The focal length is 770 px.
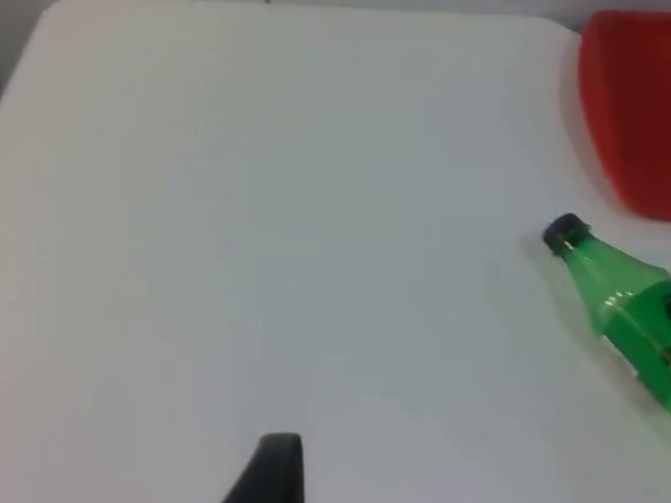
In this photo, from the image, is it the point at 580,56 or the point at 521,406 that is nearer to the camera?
the point at 521,406

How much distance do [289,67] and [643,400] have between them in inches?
16.09

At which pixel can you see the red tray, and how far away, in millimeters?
(660,109), 677 millimeters

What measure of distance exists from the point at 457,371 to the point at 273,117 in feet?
0.915

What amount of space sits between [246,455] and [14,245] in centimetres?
24.3

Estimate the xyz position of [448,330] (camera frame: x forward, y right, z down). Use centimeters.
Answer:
(53.7, 7.8, 5.5)

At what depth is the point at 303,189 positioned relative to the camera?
0.615 m

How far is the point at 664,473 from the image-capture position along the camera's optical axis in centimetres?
48.0

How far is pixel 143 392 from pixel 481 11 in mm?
491

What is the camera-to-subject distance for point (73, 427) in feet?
1.582

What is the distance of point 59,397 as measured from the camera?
0.495 meters

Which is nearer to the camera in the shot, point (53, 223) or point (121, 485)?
point (121, 485)

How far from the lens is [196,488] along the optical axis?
462 millimetres

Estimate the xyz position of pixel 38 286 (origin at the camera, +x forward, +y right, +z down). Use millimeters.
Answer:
(547, -210, 25)

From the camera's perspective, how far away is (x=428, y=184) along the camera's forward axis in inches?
24.46

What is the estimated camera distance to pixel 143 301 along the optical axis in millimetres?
543

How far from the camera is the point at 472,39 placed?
2.414 feet

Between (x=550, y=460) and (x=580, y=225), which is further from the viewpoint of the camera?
(x=580, y=225)
